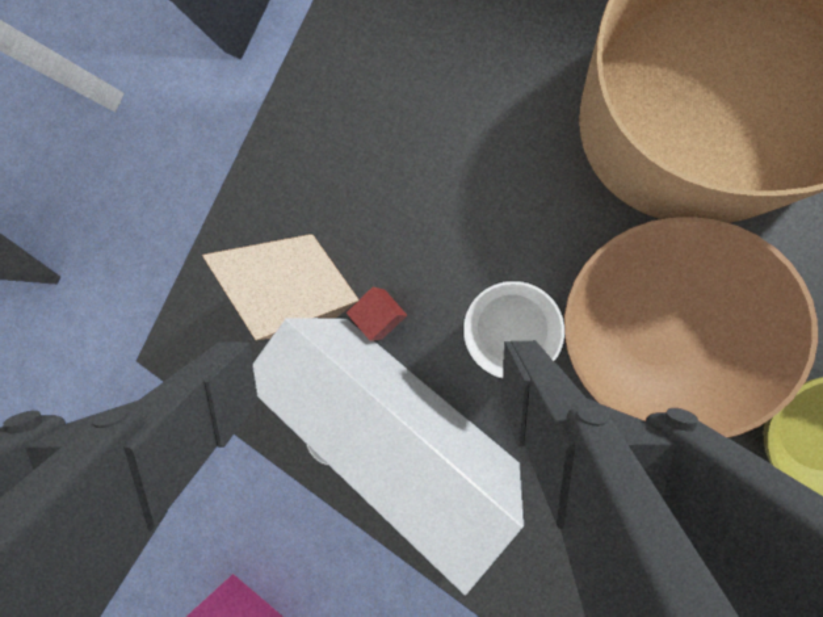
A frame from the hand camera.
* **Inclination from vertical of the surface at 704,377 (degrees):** 55°
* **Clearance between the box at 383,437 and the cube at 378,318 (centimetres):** 0.7 centimetres
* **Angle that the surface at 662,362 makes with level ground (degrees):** 2°
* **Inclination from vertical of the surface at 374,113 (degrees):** 90°
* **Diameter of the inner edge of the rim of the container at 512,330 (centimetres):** 6.4 centimetres
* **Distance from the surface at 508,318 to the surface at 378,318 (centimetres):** 11.3 centimetres
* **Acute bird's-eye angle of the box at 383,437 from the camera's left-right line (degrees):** 38°
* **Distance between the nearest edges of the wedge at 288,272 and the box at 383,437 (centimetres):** 0.8 centimetres
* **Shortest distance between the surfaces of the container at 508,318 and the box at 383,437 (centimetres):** 5.6 centimetres
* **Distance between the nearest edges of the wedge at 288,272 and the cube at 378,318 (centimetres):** 1.1 centimetres
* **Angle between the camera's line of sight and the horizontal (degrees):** 75°
